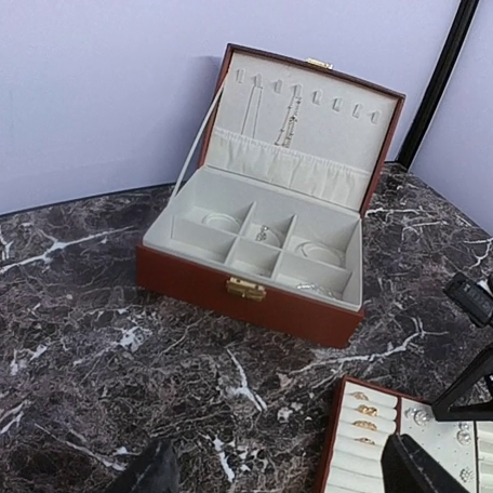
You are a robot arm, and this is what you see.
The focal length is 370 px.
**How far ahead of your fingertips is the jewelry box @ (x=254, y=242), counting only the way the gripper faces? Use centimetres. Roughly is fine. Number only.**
33

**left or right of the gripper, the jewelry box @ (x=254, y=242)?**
left

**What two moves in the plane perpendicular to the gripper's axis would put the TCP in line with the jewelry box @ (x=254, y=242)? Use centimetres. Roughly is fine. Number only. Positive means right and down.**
-3, 6

